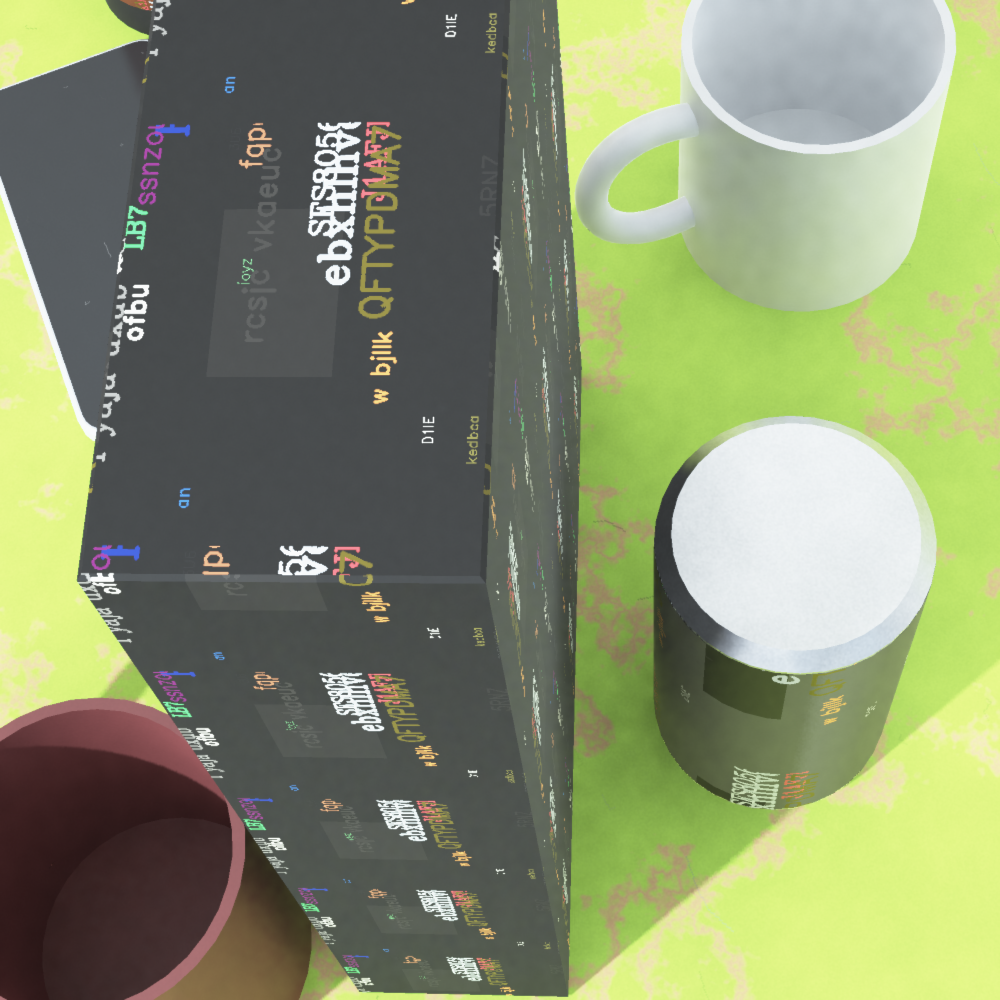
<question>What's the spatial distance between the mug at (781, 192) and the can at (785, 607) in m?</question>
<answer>Best guess: 0.160 m.</answer>
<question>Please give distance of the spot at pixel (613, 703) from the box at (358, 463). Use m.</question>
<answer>It comes to 0.310 m.</answer>
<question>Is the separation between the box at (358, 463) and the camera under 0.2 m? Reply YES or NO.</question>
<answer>NO</answer>
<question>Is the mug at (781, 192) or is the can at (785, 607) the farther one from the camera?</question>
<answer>the mug</answer>
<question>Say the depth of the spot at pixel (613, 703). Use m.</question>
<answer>0.584 m.</answer>
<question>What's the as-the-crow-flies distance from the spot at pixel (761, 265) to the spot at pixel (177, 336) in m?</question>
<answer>Somewhere around 0.345 m.</answer>
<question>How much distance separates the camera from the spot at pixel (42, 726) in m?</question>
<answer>0.490 m.</answer>
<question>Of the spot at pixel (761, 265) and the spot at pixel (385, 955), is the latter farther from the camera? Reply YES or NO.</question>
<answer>NO</answer>
